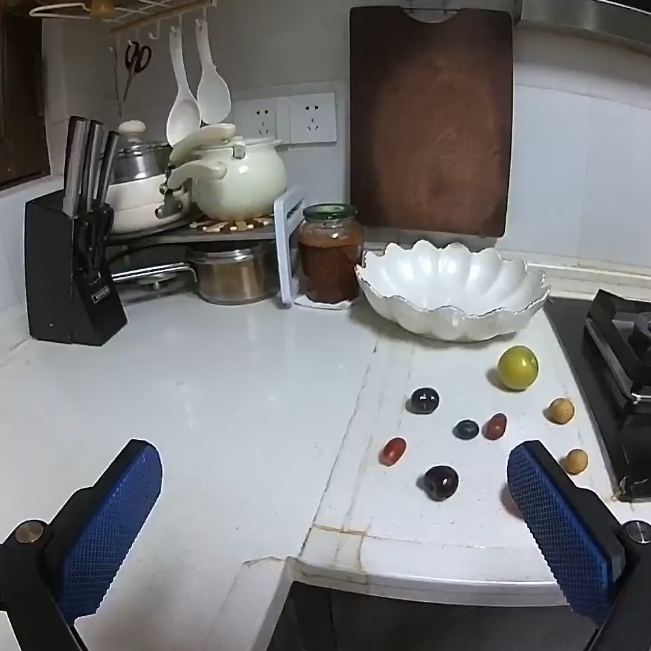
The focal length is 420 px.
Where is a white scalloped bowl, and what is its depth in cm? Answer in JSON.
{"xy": [450, 292], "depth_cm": 67.1}
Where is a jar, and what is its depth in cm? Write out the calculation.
Location: (329, 236)
Endpoints: (330, 203), (330, 302)
Size in the image = 302 - 203 = 99 px
Physical size ≈ 15.3 cm
Distance from the camera = focal length * physical size / size in the image = 420 * 15.3 / 99 = 64.9 cm
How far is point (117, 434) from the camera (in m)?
0.390
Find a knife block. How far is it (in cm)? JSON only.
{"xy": [71, 307], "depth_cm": 53.2}
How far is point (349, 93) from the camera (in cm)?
64.5
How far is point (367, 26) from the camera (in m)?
0.561
